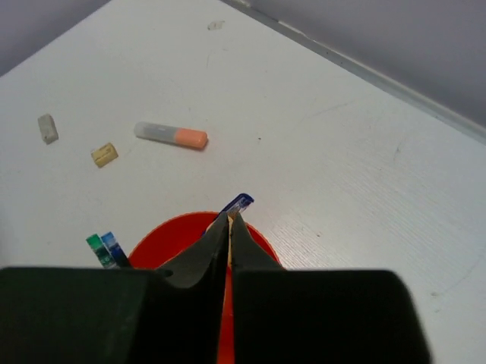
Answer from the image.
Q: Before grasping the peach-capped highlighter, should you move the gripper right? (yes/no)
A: No
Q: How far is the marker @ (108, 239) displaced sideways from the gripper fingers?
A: 0.11 m to the left
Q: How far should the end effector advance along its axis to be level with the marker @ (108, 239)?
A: 0.04 m
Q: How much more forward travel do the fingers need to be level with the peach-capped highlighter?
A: 0.23 m
